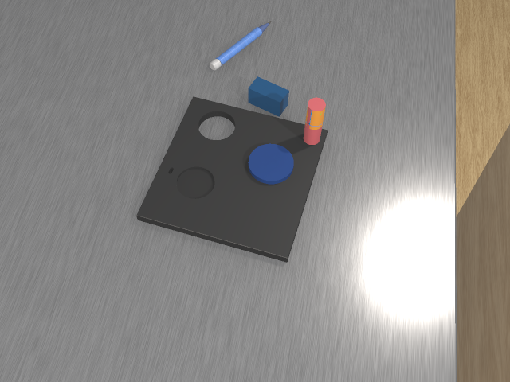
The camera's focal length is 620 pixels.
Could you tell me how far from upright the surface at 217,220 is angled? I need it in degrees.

90 degrees

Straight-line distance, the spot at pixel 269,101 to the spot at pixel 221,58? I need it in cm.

10.5 centimeters

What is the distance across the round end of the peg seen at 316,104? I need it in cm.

2.1 centimeters

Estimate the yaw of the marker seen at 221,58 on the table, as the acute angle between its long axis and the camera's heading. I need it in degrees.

41 degrees

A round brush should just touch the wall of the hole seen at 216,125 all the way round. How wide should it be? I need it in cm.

4.7 centimeters

